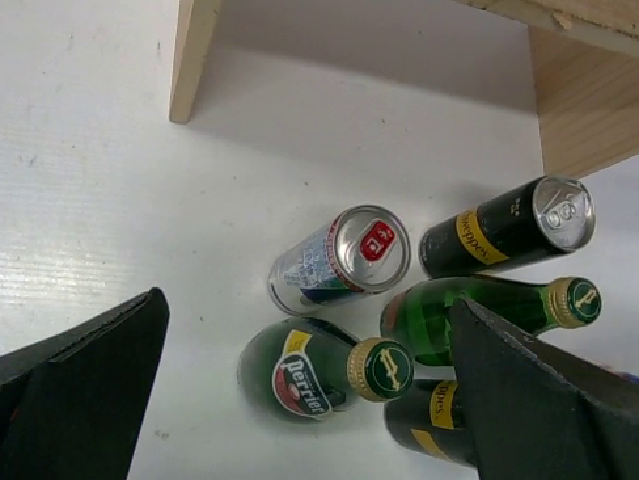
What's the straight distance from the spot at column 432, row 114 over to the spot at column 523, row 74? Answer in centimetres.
14.3 cm.

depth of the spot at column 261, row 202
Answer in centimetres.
42.1 cm.

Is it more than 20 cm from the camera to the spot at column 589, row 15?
Yes.

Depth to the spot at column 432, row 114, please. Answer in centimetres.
50.5 cm.

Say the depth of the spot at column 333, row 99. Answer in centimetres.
46.8 cm.

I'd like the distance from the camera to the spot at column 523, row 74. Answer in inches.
22.3 in.

